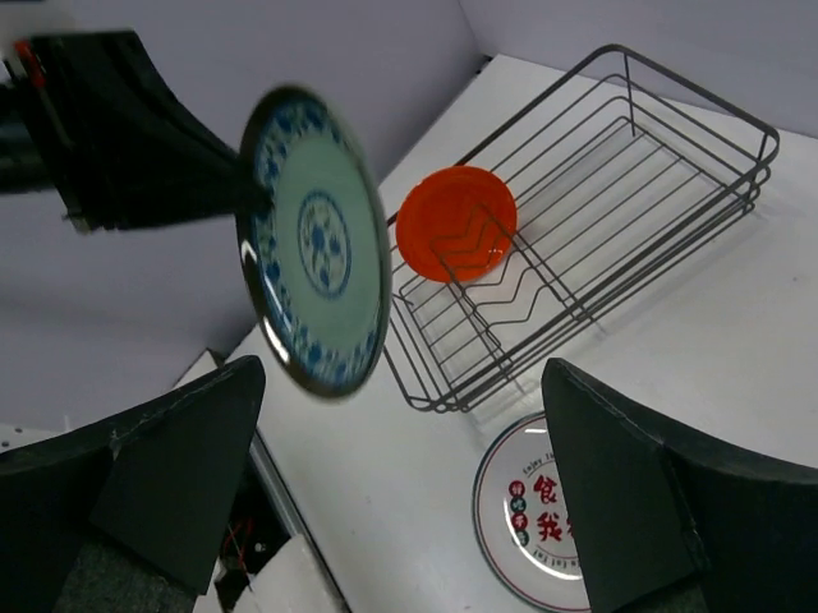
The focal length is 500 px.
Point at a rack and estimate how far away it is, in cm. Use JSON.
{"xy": [639, 166], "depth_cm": 59.4}
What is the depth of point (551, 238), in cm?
61.4
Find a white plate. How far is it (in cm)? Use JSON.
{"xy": [537, 511], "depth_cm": 47.5}
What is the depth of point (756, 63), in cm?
49.3
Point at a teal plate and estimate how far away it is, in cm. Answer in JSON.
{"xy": [313, 243], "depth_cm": 26.7}
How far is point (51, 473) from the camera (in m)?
0.066
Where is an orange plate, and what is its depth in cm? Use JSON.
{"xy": [456, 224], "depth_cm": 61.6}
